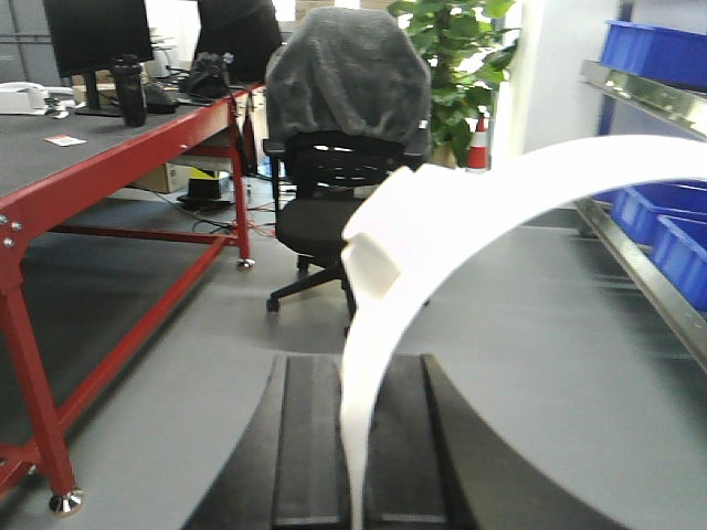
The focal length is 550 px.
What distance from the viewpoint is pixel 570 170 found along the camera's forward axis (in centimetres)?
8.8

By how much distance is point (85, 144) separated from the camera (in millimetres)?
1503

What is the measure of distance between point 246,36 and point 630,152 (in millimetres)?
2580

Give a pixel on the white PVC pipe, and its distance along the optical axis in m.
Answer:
[530, 182], 0.087 m

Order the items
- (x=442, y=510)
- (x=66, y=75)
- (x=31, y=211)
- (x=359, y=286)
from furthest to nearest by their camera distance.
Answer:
1. (x=66, y=75)
2. (x=31, y=211)
3. (x=359, y=286)
4. (x=442, y=510)

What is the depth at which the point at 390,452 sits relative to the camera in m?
0.082

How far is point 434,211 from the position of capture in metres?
0.093

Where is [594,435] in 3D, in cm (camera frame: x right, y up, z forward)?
(70.4, -55.0, 162.0)

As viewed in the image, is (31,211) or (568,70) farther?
(568,70)

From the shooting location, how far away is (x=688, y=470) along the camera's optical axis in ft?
4.995

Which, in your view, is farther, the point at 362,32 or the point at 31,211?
the point at 362,32

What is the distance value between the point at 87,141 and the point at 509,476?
1669 mm

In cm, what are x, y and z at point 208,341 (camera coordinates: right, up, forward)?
(-52.4, -34.0, 198.6)

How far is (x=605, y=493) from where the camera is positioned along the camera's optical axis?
144.3cm

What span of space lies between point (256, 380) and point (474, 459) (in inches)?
71.00

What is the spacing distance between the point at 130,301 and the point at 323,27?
4.322ft

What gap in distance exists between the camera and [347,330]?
2.043 meters

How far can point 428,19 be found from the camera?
9.350 ft
